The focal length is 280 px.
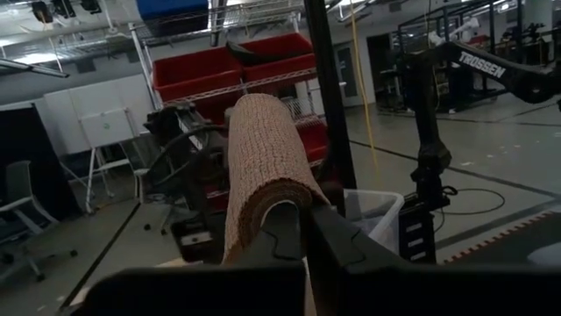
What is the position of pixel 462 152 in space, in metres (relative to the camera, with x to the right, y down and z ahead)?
(2.109, -0.097, 3.294)

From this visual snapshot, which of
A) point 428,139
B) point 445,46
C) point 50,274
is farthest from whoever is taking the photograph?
point 50,274

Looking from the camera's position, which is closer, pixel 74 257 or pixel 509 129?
pixel 74 257

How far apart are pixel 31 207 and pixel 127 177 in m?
2.294

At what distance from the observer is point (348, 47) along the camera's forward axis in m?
5.325

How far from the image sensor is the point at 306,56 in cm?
199.1

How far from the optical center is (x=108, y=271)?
2551 mm

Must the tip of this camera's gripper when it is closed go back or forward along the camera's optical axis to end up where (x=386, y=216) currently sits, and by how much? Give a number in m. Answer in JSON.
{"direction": "forward", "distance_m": 0.389}

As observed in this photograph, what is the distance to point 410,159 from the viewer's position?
345.6 cm

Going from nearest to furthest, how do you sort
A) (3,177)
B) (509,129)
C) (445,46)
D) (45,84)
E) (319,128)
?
(445,46), (319,128), (3,177), (509,129), (45,84)

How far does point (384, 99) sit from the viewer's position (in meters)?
5.828

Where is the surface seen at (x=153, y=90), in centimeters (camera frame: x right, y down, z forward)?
(-85.3, -46.2, 187.3)

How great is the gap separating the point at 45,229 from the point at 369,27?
576.6 cm

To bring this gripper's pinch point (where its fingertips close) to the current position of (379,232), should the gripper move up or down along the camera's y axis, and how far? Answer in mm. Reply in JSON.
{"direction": "down", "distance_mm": 98}

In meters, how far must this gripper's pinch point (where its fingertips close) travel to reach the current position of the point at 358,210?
0.567

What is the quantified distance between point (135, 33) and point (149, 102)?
3119 millimetres

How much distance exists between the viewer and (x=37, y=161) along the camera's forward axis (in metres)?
3.921

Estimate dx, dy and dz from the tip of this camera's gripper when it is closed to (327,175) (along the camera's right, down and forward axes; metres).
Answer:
(0.100, 0.016, 0.583)

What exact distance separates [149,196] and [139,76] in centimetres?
246.6

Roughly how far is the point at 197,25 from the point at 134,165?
77.24 inches

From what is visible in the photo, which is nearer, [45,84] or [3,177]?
[3,177]

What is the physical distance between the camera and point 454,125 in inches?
177.57

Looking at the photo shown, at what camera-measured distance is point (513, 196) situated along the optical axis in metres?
2.152

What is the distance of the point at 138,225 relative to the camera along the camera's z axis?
11.608 ft

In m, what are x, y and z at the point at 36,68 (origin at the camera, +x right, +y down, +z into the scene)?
(-4.035, -1.517, 4.602)

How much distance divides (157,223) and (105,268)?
861 millimetres

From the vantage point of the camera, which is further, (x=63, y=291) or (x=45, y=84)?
(x=45, y=84)
